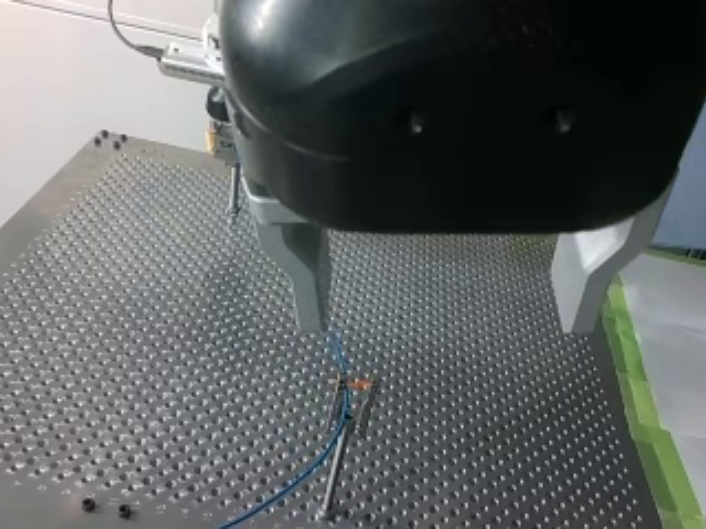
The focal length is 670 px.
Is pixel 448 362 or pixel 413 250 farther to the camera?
pixel 413 250

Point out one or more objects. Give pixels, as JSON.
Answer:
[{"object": "blue cable", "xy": [283, 490]}, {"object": "clip post", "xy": [334, 463]}]

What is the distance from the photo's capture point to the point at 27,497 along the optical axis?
571mm

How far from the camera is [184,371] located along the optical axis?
0.717 meters

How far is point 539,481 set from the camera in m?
0.669

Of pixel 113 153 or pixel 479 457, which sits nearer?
pixel 479 457

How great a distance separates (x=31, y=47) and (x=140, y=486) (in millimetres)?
1280

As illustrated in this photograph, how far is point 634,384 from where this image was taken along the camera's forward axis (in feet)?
2.690

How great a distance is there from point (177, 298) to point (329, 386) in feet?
0.724

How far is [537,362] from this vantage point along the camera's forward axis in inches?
32.43

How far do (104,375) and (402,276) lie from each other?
409 mm

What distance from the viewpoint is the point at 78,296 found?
2.578ft

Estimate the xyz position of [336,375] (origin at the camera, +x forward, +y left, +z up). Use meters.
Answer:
(0.748, 0.018, -0.125)

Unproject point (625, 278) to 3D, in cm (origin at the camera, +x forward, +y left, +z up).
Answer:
(102.9, -42.7, -2.2)

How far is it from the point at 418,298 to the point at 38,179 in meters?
1.254

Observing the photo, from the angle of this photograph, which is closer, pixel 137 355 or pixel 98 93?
pixel 137 355

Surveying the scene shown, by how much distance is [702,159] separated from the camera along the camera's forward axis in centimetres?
130.0

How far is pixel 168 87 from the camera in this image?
1.580 metres
